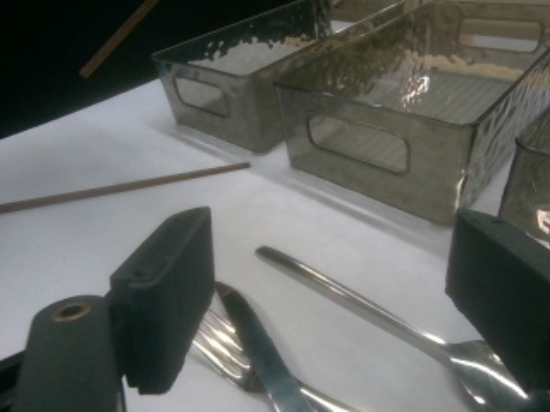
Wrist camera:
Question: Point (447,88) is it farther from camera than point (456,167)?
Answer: yes

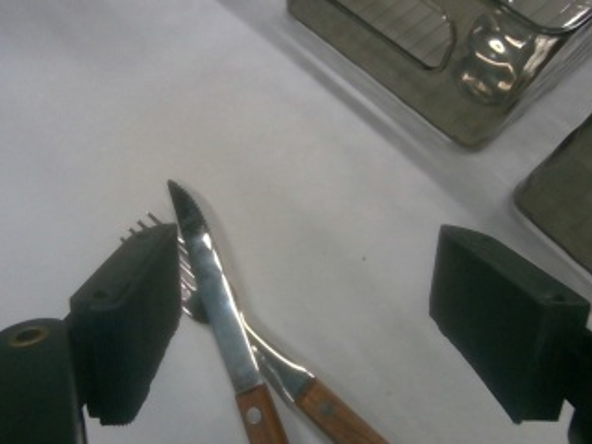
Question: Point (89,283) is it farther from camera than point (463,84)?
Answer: no

